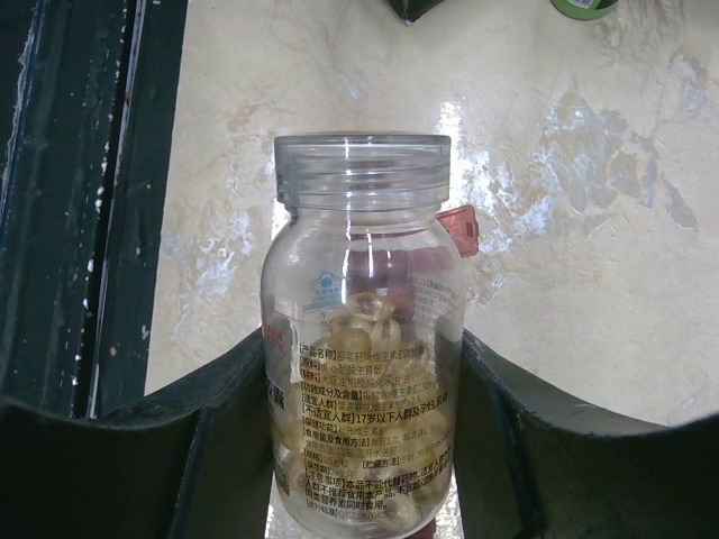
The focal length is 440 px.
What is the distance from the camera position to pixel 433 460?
0.347 ft

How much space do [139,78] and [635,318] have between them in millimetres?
363

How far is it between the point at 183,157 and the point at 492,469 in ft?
0.912

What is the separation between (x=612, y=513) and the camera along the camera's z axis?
52 millimetres

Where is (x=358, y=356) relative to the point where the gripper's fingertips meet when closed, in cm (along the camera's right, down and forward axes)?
(-0.1, -0.1, -5.6)

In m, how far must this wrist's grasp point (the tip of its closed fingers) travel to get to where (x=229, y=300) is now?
0.151

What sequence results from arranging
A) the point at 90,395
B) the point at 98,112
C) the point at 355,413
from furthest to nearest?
the point at 98,112 → the point at 90,395 → the point at 355,413

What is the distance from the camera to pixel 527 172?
0.281 metres

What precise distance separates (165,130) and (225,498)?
0.937 feet

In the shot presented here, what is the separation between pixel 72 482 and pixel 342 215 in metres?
0.063

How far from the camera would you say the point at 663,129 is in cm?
28.3

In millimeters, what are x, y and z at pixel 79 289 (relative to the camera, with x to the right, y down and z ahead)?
(-182, 8, 275)

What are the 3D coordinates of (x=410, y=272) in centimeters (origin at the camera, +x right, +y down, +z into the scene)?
(0.9, -0.1, 9.4)

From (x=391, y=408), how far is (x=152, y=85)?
12.03 inches

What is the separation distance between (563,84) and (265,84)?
199mm

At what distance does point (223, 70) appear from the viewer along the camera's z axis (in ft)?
0.988

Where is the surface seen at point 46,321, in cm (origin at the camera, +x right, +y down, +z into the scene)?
(-20.0, 2.8, 27.2)

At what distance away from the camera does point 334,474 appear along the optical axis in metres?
0.101

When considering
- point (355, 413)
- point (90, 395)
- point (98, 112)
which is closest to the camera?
point (355, 413)

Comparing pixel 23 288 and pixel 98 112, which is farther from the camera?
pixel 98 112

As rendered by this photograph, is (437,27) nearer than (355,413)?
No

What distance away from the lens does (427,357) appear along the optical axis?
0.323 ft

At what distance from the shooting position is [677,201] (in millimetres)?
275

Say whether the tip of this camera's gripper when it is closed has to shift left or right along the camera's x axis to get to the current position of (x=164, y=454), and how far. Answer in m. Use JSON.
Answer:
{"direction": "left", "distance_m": 0.024}

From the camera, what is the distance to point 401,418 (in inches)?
3.88

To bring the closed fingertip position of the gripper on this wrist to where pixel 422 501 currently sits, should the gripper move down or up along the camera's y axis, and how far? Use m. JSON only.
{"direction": "down", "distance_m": 0.037}

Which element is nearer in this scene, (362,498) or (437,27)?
(362,498)
